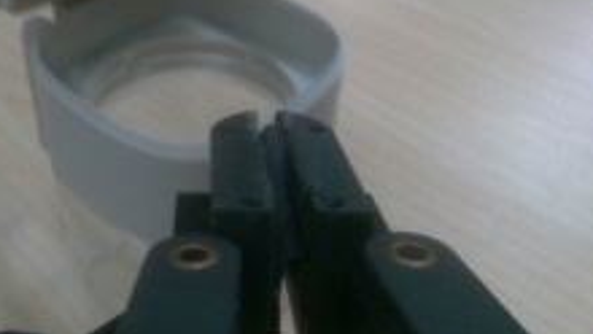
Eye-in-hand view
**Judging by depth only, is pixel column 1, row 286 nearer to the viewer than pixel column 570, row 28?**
Yep.

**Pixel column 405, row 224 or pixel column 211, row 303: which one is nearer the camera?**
Pixel column 211, row 303.

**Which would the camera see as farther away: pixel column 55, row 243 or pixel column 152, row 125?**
Pixel column 152, row 125.

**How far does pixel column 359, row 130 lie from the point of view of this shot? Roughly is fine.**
29 cm.

